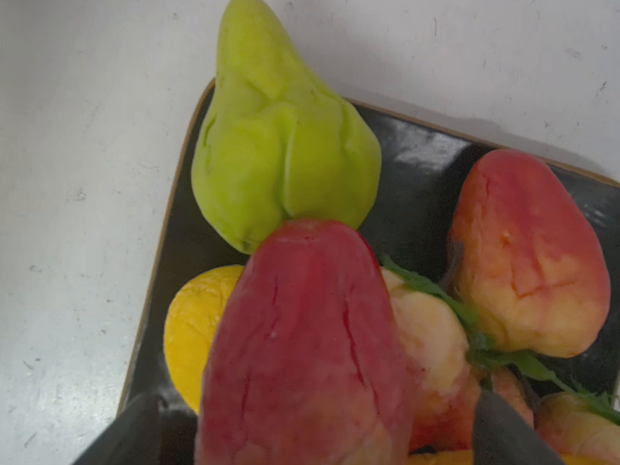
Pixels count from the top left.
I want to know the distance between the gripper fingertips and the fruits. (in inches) Roughly 3.9 inches.
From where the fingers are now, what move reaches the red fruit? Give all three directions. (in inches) Right by 0.0 inches, up by 0.5 inches, back by 0.0 inches.
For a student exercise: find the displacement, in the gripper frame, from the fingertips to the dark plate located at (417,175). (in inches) Right by 2.2 inches, up by 0.2 inches, forward by 4.0 inches.
